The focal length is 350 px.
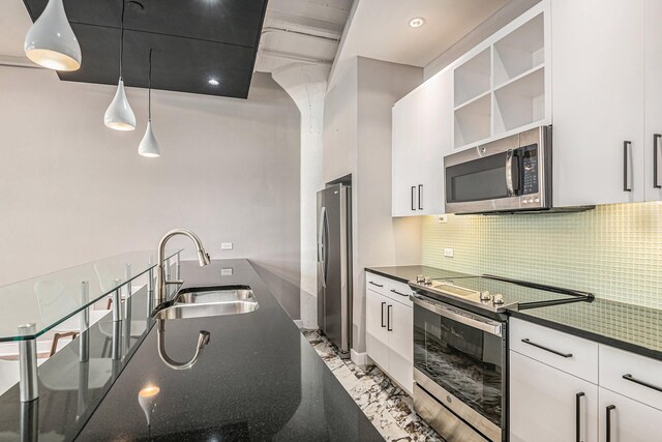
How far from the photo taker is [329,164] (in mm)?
4016

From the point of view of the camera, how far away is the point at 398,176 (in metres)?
3.15

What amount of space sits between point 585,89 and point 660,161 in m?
0.47

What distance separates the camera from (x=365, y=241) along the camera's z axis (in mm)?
3201

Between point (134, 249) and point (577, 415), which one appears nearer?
point (577, 415)

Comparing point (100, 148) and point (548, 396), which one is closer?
point (548, 396)

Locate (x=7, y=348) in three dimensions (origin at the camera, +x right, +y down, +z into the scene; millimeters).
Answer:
(-3270, 1287, 3492)

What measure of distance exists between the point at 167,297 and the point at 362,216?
5.91 ft

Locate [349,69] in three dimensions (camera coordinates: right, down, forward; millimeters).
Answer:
(179, -1495, 3416)

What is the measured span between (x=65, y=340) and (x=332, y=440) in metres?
3.99

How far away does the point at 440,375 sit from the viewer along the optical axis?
2.10m

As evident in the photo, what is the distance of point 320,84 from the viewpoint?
4.18m

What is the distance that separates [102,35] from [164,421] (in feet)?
9.58

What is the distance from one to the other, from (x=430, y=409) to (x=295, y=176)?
308 centimetres

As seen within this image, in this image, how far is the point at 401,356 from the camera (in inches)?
102

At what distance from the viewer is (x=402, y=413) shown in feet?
7.87

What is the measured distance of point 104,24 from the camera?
2.42m

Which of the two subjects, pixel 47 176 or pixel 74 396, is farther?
pixel 47 176

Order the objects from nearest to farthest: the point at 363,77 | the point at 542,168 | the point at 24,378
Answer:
the point at 24,378 < the point at 542,168 < the point at 363,77

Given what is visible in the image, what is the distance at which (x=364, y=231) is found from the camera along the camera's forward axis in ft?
10.5

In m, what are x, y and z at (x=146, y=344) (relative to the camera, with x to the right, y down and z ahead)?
(-0.66, 0.44, 1.24)

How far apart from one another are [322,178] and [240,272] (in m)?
1.77

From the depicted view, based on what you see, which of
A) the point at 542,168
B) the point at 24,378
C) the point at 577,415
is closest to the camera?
the point at 24,378
